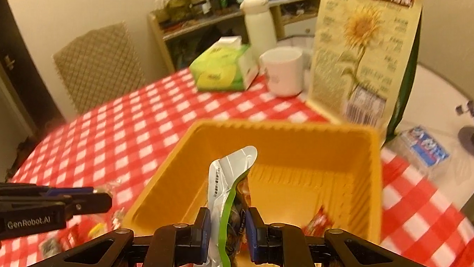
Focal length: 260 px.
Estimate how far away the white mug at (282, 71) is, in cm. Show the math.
Actual span: about 7.6 cm
Endpoints: (265, 71), (303, 71)
Apparent span = 303 - 265 = 38 px
Distance = focal length * actual span / apparent span = 260 * 7.6 / 38 = 52.0 cm
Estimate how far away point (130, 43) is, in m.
1.225
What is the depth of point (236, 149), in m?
0.410
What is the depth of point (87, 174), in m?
0.511
